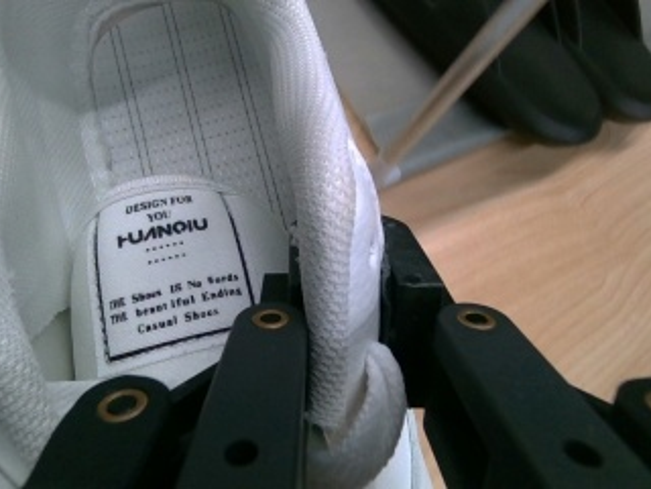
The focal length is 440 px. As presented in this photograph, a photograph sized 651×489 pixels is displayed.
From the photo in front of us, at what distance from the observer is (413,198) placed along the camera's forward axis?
0.269 m

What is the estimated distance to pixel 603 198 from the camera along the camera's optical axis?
33.6 cm

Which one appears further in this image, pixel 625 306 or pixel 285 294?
pixel 625 306

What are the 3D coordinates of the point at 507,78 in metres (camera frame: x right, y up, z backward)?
(0.116, 0.106, -0.288)

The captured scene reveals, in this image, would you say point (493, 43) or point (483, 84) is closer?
point (493, 43)

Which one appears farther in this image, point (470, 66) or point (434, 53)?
point (434, 53)

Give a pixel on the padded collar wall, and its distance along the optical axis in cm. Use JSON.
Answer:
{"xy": [332, 204], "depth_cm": 7.9}

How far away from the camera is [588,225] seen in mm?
319

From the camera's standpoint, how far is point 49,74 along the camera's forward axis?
12.8 cm

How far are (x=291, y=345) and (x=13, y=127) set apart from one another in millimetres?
80

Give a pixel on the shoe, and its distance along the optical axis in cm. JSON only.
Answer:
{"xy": [175, 131], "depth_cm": 15.4}

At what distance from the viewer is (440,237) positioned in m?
0.266

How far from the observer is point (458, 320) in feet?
0.248

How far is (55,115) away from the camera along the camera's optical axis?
0.131 metres

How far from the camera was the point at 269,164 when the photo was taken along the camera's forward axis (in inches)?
6.05

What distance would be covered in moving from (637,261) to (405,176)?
7.40 inches

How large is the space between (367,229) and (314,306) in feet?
0.059

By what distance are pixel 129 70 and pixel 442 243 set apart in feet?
0.617

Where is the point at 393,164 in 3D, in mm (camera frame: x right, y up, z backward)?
(34, 41, -226)
